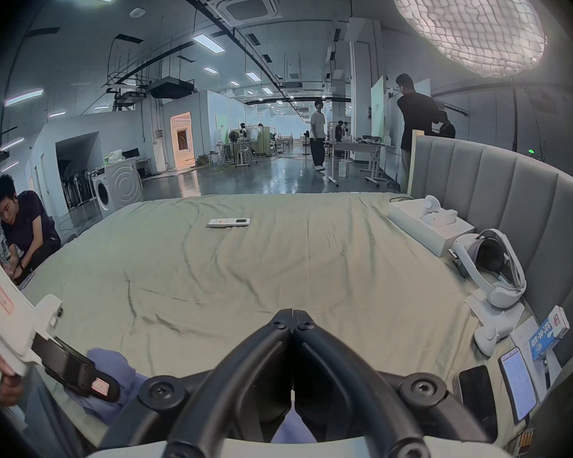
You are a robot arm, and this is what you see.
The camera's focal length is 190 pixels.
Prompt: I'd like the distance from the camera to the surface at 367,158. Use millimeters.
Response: 5140 mm

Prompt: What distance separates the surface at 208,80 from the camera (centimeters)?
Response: 554.4 cm

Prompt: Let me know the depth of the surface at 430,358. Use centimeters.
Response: 20.1 cm

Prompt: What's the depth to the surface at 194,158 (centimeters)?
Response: 645.7 cm

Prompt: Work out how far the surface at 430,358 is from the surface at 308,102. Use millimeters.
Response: 7494 mm

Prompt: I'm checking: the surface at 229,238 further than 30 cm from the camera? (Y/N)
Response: Y

